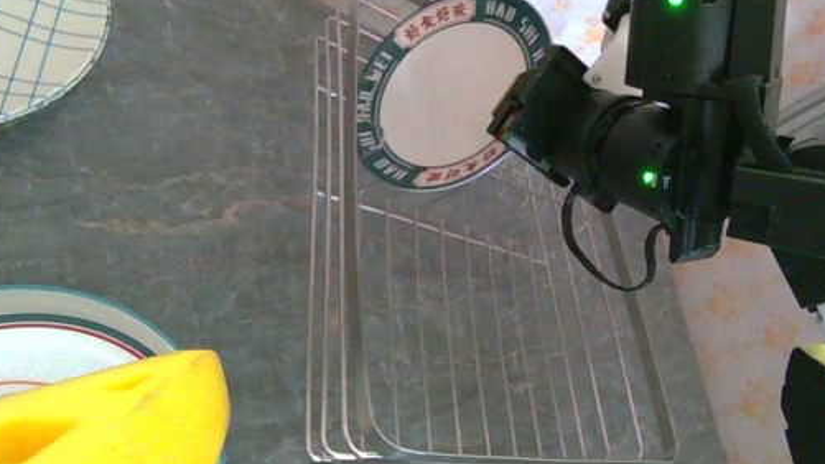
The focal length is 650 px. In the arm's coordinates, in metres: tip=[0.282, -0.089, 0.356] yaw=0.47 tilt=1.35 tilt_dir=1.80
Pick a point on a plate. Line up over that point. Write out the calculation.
Plate: at (445, 91)
Where the gripper would land: below the picture
Error right in the picture ≈ 0.135 m
Error up in the picture ≈ 0.338 m
Picture right, in the arm's axes = (cos(yaw), sin(yaw)) = (cos(0.47), sin(0.47)) = (0.892, 0.453)
Picture up, in the arm's axes = (-sin(yaw), cos(yaw)) = (-0.453, 0.892)
Move = error right · picture right + error up · picture up = 0.135 · (0.892, 0.453) + 0.338 · (-0.453, 0.892) = (-0.033, 0.363) m
Target = tip + move = (0.282, -0.089) + (-0.033, 0.363) = (0.249, 0.274) m
Length of the move = √((-0.033)² + 0.363²) = 0.364 m
Lined up already (within 0.02 m)? 0.364 ≥ 0.02, so no
